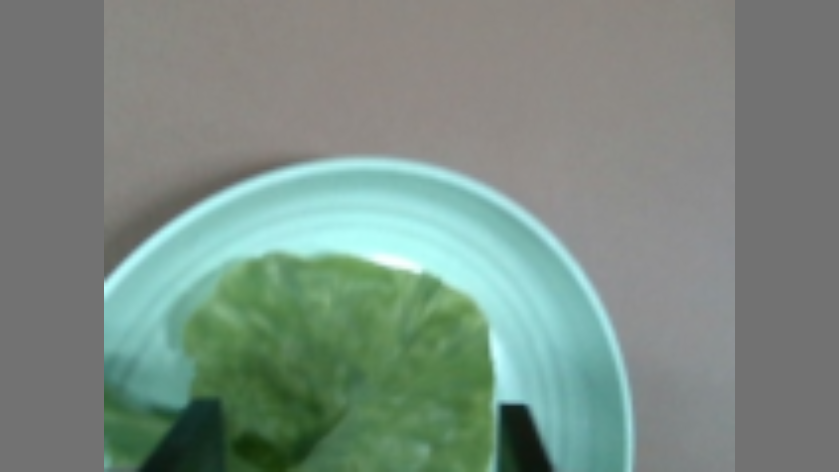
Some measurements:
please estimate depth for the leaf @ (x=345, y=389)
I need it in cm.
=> Approx. 19.2cm.
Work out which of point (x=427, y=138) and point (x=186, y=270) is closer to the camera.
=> Point (x=186, y=270).
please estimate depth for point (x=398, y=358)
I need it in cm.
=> Approx. 19.9cm.
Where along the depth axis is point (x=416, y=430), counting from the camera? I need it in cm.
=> Approx. 19.6cm.
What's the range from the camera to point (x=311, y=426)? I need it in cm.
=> Approx. 18.5cm.
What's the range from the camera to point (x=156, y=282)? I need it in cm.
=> Approx. 18.8cm.
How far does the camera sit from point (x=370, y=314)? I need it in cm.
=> Approx. 20.0cm.
